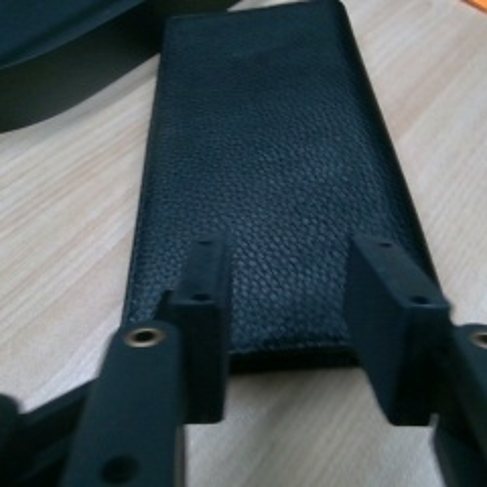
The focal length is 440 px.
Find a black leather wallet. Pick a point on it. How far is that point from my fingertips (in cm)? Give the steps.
Where the fingertips would meet: pixel (285, 273), depth ≈ 11.4 cm
Black leather wallet: pixel (272, 167), depth ≈ 16.5 cm
Forward = object depth - fingertip depth = 16.5 - 11.4 = 5.1 cm
Right of the fingertips ≈ 0.0 cm
Down from the fingertips ≈ -3.6 cm
Straight-line distance = sqrt(forward^2 + right^2 + down^2) = sqrt(5.1^2 + 0.0^2 + (-3.6)^2) = 6.2 cm
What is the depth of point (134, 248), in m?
0.15
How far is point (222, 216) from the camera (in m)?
0.15
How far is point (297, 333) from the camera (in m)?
0.13
